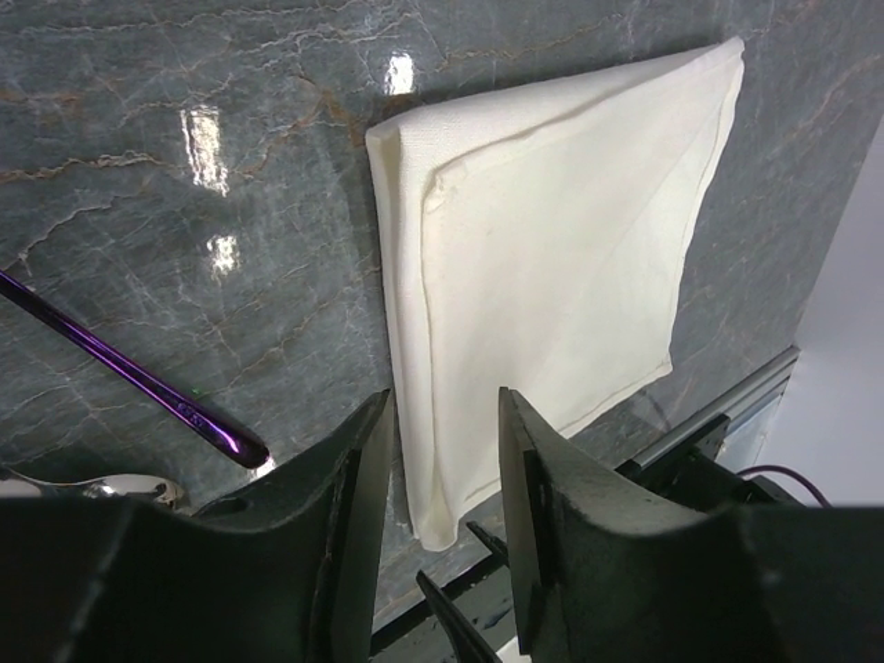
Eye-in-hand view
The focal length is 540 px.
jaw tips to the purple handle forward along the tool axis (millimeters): 21
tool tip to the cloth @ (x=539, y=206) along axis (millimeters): 136
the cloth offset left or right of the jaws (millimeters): right: 46
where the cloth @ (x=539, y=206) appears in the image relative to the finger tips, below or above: above
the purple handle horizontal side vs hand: left
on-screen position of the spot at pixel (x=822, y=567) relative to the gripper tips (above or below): below
